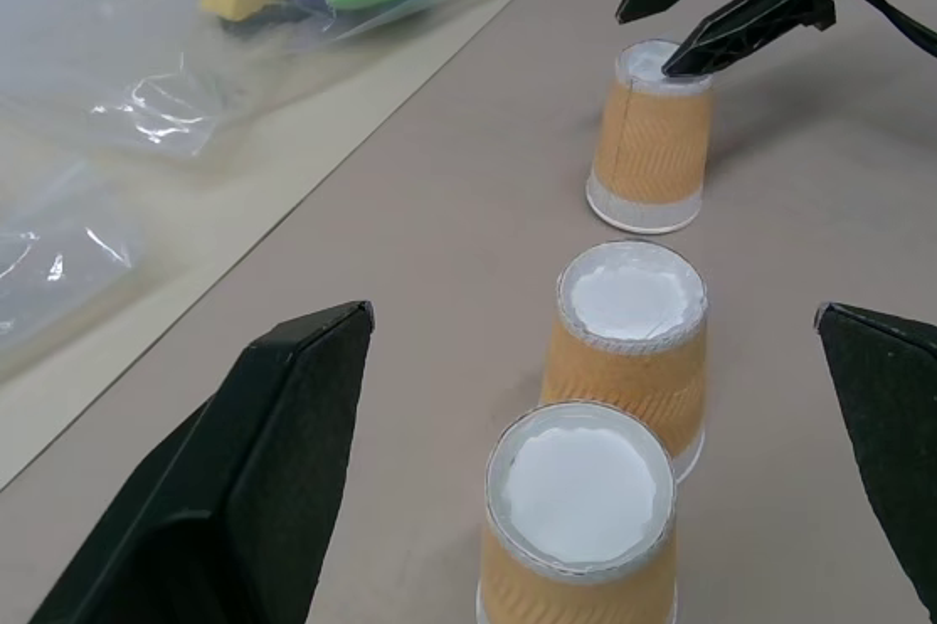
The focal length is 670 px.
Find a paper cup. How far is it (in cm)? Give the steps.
Position in the image: (577, 587)
Endpoints: (483, 541), (673, 541)
Apparent size = 673 - 483 = 190 px
Real size: about 5.0 cm
Distance from the camera = focal length * real size / apparent size = 670 * 5.0 / 190 = 17.6 cm
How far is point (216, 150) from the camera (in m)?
0.450
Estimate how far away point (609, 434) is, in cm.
18.6
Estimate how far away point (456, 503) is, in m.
0.260
